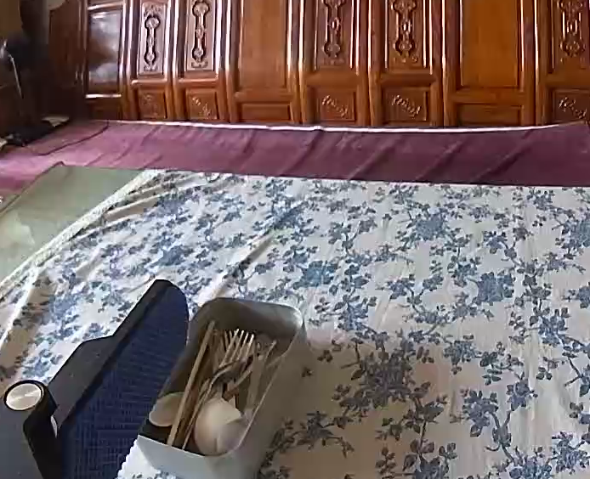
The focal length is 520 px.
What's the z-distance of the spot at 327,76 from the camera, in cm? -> 152.4 centimeters.
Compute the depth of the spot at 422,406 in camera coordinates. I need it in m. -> 0.479 meters.
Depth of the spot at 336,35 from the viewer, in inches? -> 58.2 inches.
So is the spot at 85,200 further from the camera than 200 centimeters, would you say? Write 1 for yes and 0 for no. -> 0
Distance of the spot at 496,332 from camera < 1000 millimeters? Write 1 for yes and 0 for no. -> 1
